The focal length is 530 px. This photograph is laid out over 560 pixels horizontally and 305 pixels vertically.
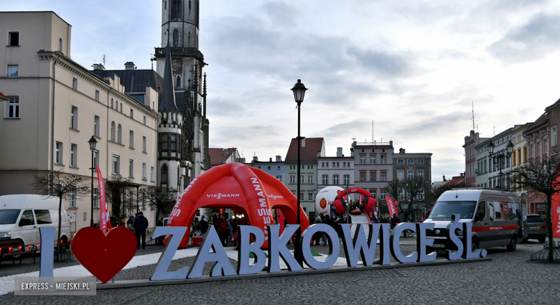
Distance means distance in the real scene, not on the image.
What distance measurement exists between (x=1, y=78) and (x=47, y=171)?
6.59 m

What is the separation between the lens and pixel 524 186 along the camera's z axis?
20.4 m

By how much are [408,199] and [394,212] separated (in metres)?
34.2

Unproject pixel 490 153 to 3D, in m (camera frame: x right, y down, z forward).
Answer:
(12.86, 0.04, 32.09)

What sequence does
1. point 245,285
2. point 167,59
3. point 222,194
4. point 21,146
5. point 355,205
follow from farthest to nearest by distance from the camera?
point 167,59
point 355,205
point 21,146
point 222,194
point 245,285

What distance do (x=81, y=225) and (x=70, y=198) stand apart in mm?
2387

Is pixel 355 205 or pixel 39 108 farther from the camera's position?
pixel 355 205

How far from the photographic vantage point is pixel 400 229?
49.1 ft

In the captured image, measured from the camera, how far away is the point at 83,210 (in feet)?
117

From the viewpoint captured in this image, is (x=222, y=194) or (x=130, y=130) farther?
(x=130, y=130)

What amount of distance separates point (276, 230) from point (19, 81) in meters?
24.6

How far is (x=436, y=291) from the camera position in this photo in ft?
35.8

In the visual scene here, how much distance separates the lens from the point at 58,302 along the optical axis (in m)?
9.77

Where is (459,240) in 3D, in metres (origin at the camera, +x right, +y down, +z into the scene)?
(5.58, 2.73, 16.39)

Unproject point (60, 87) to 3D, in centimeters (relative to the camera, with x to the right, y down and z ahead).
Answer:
(-1366, -407, 3275)

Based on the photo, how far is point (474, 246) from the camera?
719 inches

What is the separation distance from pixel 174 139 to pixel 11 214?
3934 cm

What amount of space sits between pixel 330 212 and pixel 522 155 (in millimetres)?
24709

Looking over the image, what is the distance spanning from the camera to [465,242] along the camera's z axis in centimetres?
1662

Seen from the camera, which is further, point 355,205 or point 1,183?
point 355,205

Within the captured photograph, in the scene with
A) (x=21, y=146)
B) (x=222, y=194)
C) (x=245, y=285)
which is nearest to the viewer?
(x=245, y=285)

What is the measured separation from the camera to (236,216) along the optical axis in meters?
33.0

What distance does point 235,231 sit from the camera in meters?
30.3
